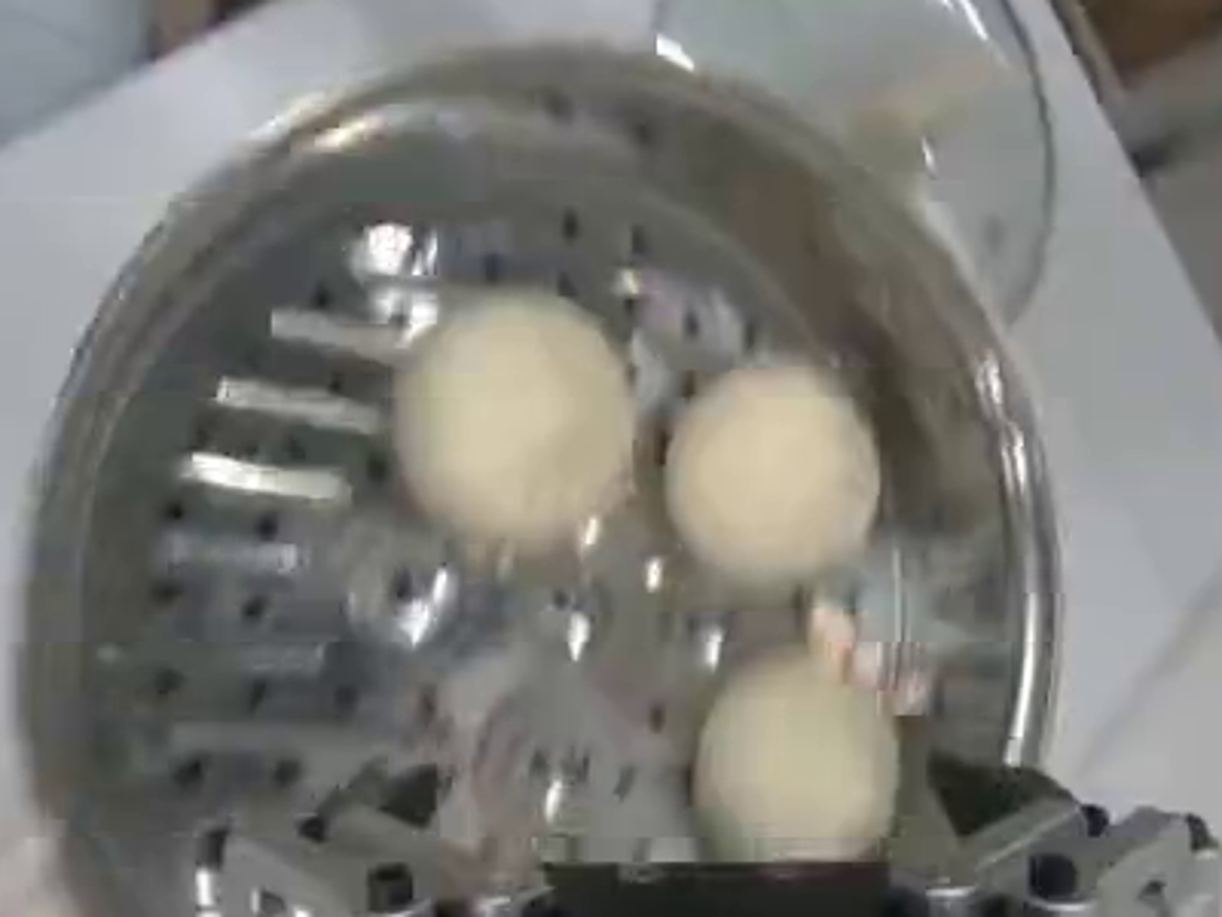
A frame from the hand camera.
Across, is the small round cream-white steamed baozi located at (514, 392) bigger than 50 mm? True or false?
True.
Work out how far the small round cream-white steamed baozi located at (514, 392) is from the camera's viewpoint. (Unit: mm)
276 mm.
